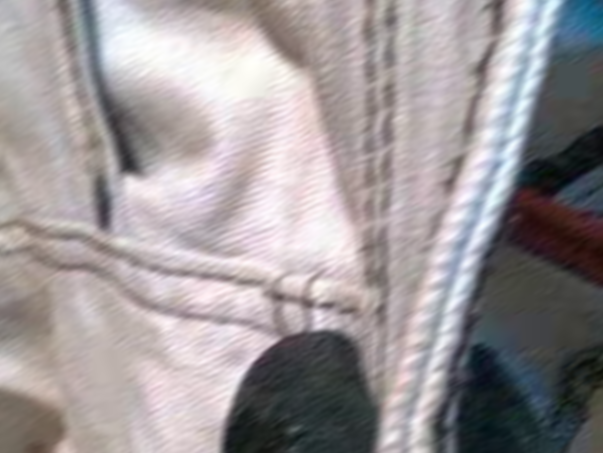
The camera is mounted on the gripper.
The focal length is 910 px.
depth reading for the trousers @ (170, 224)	0.122 metres
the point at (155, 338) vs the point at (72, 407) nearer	the point at (155, 338)
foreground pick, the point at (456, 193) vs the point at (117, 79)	the point at (456, 193)
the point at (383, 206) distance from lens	0.074 metres
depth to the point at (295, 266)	0.111 metres
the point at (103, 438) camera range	0.139 metres
